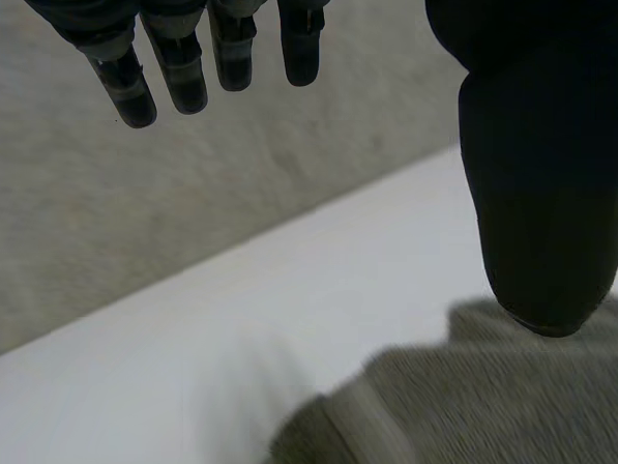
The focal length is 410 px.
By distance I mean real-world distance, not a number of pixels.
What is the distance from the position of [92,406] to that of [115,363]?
71 millimetres

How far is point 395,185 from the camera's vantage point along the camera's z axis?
29.27 inches

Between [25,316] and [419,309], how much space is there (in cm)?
59.0

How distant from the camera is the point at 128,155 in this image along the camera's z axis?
0.618 meters

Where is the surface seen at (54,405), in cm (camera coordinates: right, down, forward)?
(-29.0, 19.8, 46.0)

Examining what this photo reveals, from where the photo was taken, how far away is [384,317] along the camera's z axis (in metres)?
0.420

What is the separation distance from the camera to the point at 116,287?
2.174 feet

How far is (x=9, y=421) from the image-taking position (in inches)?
18.16

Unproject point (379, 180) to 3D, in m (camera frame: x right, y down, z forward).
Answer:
(0.137, -0.099, 0.791)

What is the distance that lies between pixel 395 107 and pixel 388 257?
14.31 inches

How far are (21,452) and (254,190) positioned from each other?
462 millimetres

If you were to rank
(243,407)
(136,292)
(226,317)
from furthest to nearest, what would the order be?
(136,292) > (226,317) > (243,407)

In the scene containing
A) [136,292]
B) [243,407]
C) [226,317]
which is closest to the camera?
[243,407]

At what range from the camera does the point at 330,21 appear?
67.6cm

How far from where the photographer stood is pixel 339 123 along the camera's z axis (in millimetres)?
732

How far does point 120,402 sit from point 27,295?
308mm

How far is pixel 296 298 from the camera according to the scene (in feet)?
1.653

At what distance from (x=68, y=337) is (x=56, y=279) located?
9.2cm

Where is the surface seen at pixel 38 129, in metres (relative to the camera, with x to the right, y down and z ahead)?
(-0.373, -0.141, 0.567)

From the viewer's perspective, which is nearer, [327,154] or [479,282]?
[479,282]

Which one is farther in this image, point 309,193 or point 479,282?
point 309,193

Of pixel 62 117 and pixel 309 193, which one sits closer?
pixel 62 117

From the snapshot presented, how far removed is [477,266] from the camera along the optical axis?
45.8 centimetres
